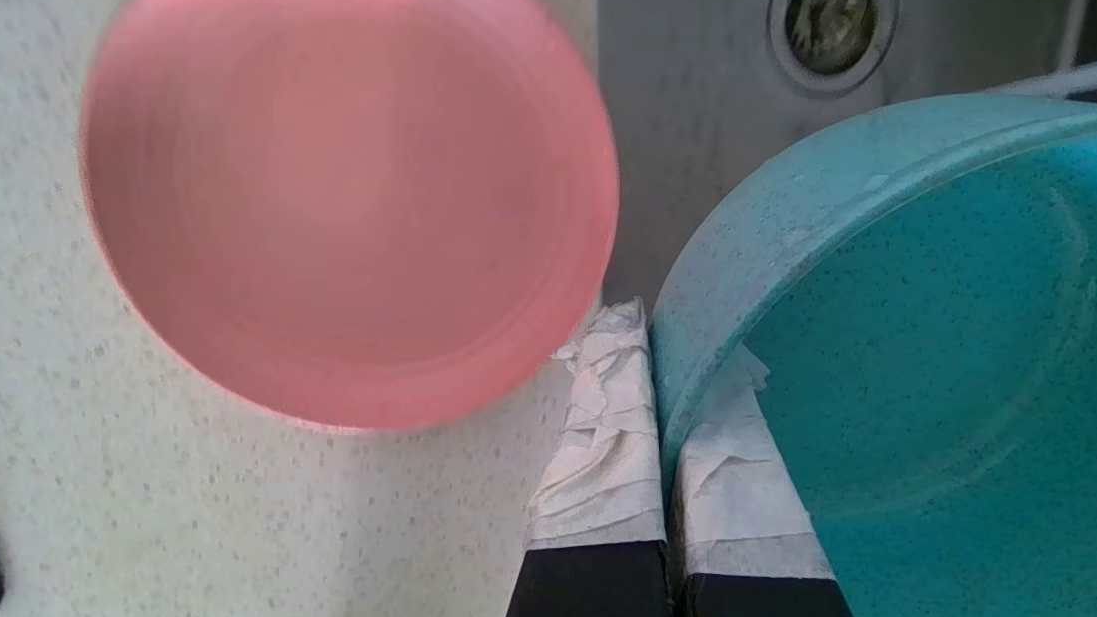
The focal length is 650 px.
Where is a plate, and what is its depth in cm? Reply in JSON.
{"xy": [343, 198], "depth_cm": 27.6}
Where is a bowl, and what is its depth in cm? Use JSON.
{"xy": [944, 387], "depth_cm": 17.1}
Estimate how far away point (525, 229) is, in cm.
29.4
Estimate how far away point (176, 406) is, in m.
0.29
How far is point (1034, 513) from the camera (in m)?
0.17
